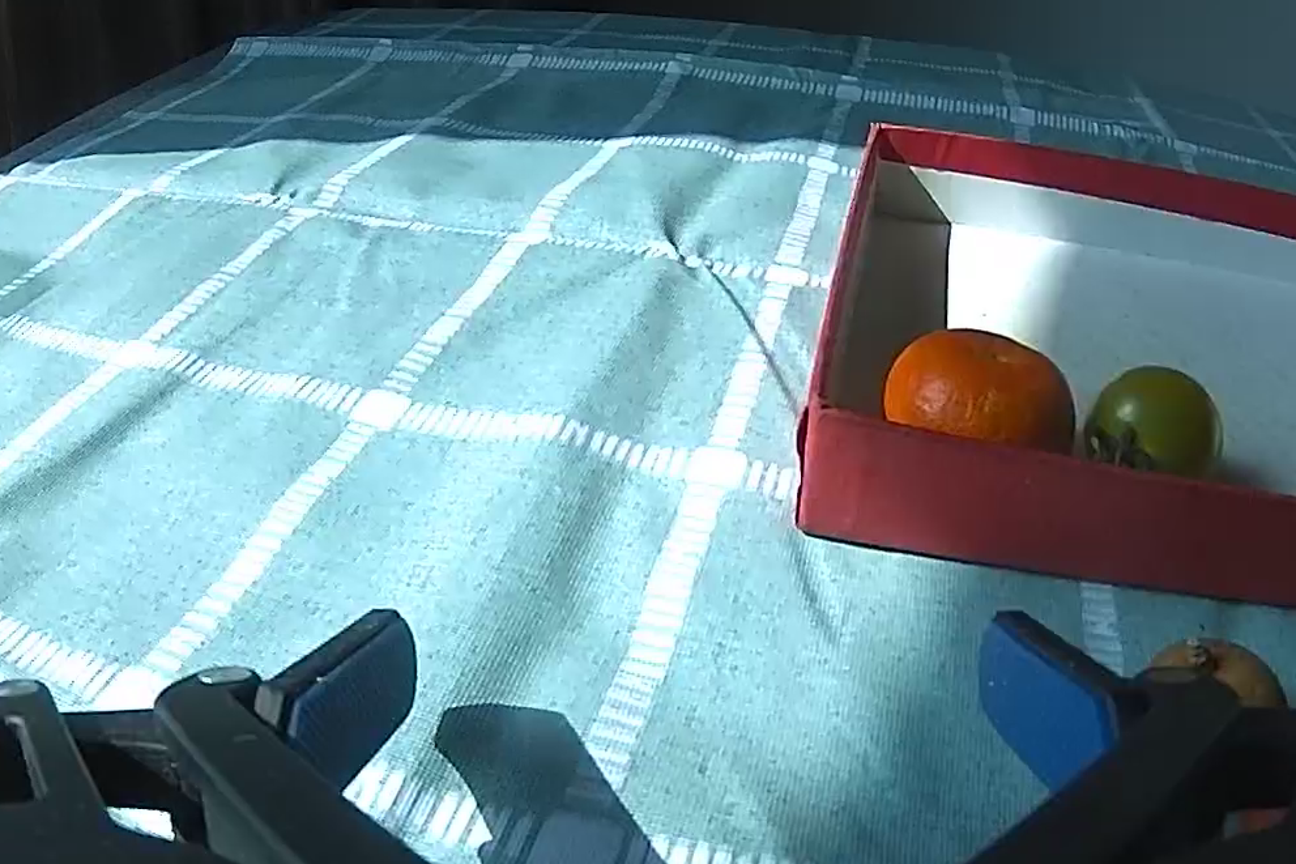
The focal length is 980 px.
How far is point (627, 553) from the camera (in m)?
0.20
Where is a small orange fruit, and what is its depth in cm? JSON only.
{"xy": [983, 386], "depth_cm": 20.4}
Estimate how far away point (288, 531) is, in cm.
20.1
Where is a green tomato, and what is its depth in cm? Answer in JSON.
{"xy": [1156, 421], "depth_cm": 20.2}
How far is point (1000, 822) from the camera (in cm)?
14.9
